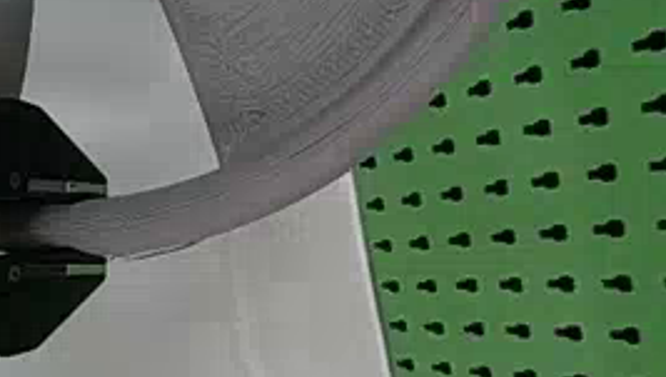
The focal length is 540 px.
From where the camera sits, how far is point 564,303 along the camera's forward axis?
51.7 centimetres

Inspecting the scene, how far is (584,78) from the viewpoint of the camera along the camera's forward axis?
0.481 m

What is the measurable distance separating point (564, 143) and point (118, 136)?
0.391 meters

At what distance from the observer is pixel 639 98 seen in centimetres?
45.7

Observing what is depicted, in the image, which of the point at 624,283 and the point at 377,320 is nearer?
the point at 624,283

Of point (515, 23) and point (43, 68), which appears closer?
point (43, 68)

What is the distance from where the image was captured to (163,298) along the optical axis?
44.8 centimetres

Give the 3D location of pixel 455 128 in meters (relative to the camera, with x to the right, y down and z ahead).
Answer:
(0.126, -0.061, 0.567)

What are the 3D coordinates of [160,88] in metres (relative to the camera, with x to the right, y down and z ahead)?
(-0.151, -0.087, 0.474)

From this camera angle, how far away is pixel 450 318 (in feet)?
1.971

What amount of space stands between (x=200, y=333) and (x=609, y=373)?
382 mm

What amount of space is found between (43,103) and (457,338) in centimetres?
46.9

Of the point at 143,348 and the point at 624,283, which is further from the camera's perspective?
the point at 624,283

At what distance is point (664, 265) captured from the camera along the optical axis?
1.507 feet

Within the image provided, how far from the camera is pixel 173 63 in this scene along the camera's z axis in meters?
0.488

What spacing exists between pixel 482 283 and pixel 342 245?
0.534 ft

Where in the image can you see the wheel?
(290, 158)

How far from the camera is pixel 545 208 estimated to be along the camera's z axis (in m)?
0.519
